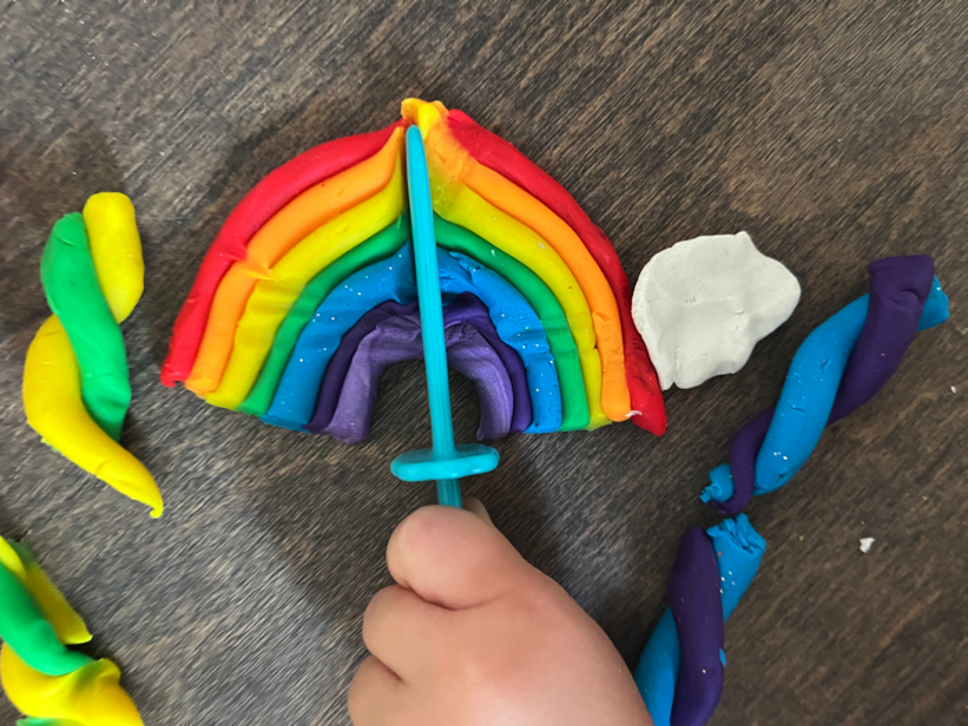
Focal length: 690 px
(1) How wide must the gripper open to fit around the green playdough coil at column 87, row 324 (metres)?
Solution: approximately 0.011 metres
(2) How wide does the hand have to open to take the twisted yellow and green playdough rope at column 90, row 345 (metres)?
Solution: approximately 0.020 metres
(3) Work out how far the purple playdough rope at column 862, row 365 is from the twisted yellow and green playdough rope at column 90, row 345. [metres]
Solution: approximately 0.174 metres
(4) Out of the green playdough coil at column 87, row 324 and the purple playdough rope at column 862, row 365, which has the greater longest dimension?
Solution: the purple playdough rope
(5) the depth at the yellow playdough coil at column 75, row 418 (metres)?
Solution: approximately 0.150 metres
